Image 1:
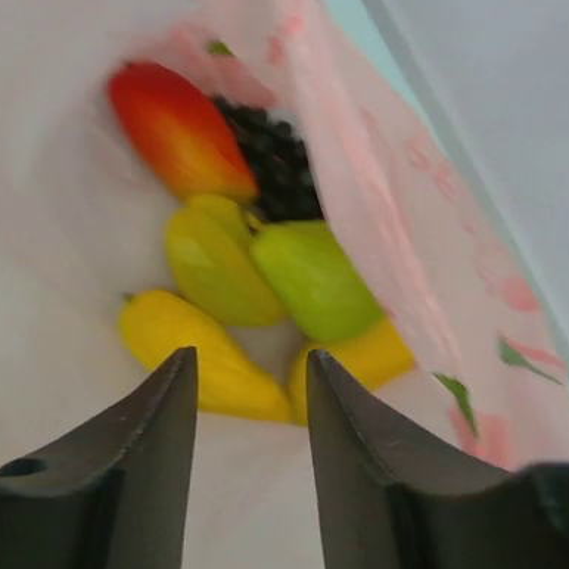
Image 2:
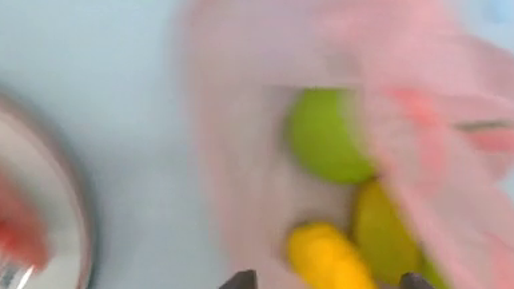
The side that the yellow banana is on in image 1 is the left.
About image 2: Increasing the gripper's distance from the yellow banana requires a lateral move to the left.
